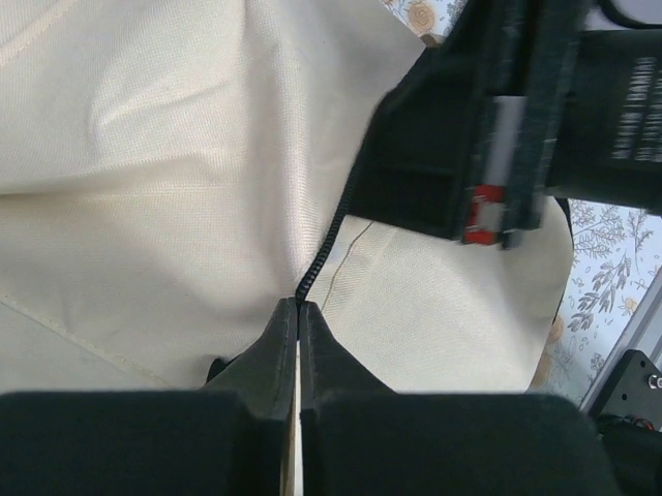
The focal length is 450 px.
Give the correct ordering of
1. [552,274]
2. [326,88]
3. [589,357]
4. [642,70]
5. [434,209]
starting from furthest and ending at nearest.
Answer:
1. [589,357]
2. [552,274]
3. [326,88]
4. [434,209]
5. [642,70]

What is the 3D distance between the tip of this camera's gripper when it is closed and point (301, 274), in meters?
0.040

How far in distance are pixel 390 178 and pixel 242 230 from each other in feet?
0.223

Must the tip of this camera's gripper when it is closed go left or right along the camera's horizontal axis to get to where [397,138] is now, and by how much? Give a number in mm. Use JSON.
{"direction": "right", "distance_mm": 37}

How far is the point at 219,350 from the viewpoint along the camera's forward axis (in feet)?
0.638

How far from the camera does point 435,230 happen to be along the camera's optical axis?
0.173 meters

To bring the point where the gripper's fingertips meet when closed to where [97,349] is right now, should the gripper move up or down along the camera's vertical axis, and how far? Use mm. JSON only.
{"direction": "down", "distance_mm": 24}

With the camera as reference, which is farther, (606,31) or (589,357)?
(589,357)

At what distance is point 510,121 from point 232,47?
4.89 inches

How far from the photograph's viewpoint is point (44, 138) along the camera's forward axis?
173 millimetres

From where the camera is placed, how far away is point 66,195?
17.6 centimetres

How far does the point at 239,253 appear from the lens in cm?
19.3

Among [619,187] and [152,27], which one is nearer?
[619,187]

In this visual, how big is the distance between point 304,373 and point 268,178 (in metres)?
0.123

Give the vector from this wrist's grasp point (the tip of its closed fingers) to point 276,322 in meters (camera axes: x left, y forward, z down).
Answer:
(0.005, -0.032, -0.001)

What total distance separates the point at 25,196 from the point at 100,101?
0.049 meters

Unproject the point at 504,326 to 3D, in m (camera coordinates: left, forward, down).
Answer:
(-0.104, 0.271, 0.047)

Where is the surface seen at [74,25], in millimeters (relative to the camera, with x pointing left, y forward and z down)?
(108, 181, -94)

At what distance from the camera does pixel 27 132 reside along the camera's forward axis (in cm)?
17.2

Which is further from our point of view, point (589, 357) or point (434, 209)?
point (589, 357)

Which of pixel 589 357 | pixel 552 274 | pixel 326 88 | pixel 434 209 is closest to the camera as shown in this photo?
pixel 434 209

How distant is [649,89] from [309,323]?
0.123 meters

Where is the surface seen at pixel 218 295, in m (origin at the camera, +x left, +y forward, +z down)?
(0.049, 0.190, 0.020)

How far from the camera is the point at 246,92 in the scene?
0.199 meters

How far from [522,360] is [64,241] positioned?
0.850 feet

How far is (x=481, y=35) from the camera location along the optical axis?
6.23 inches

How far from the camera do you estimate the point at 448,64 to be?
0.548 feet
